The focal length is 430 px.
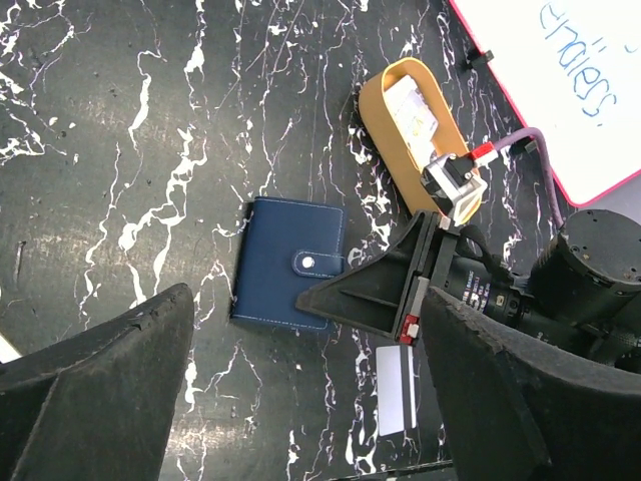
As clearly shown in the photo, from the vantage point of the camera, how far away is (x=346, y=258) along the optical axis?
432mm

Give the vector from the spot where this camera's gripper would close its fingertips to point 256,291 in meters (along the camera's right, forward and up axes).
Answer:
(-0.045, 0.194, -0.021)

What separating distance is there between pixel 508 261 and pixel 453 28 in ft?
1.118

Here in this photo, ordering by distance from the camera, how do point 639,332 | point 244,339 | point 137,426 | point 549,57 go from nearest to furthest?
point 137,426 → point 639,332 → point 244,339 → point 549,57

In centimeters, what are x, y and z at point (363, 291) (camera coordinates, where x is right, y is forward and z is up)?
(3.3, 33.4, -3.9)

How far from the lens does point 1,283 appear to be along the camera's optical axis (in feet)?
0.851

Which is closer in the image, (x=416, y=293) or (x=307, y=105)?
(x=416, y=293)

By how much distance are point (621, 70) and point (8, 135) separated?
740mm

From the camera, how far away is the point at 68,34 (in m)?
0.305

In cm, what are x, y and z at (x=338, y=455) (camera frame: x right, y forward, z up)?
(1.6, 39.0, -19.5)

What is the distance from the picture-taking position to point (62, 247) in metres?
0.282

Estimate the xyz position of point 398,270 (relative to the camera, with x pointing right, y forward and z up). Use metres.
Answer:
(0.059, 0.331, -0.022)

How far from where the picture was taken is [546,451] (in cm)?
7.1

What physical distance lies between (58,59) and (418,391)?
441 mm

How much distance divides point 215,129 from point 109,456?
12.35 inches

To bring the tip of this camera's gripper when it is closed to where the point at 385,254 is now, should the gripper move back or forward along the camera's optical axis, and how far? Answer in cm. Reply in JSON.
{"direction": "forward", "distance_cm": 18.0}

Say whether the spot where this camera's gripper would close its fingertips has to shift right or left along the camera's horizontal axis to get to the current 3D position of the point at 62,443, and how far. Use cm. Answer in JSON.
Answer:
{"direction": "left", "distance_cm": 3.8}

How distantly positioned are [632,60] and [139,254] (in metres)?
0.698

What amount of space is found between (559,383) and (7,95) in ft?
1.116

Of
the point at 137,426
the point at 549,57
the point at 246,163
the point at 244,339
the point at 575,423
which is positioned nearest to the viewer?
the point at 575,423

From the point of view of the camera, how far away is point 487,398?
9.4 centimetres

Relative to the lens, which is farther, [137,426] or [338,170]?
[338,170]

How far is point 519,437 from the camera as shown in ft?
0.261

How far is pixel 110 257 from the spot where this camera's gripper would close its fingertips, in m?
0.208

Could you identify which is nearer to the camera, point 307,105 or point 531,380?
point 531,380

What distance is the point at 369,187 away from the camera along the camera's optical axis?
0.466 meters

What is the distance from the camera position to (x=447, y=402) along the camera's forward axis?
121 millimetres
